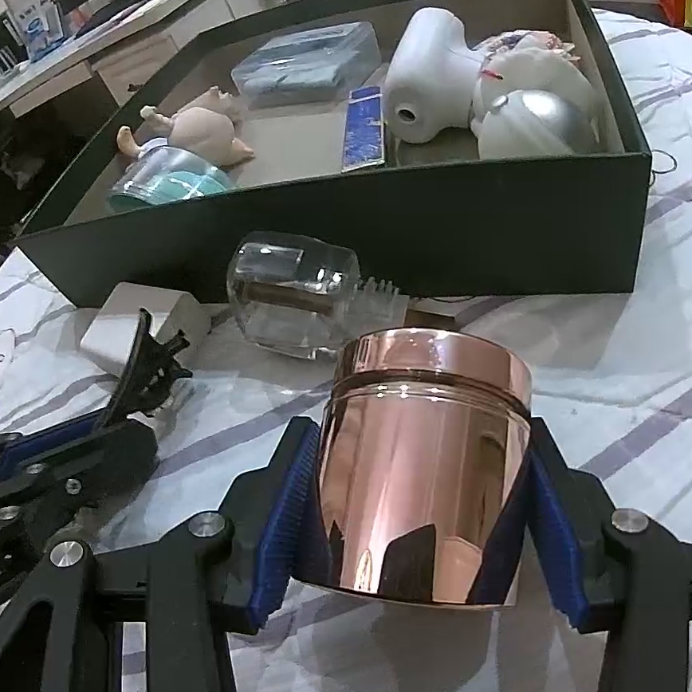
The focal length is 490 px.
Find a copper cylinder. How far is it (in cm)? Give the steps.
Pixel: (424, 436)
Endpoints: (320, 447), (512, 483)
Size in pixels = √((512 − 320)² + (483 − 447)²) = 195 px
Actual size ≈ 3.9 cm
Distance = focal length × actual size / size in pixels = 490 × 3.9 / 195 = 9.8 cm
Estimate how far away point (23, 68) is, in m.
1.452
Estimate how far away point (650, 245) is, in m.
0.163
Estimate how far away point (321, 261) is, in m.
0.147
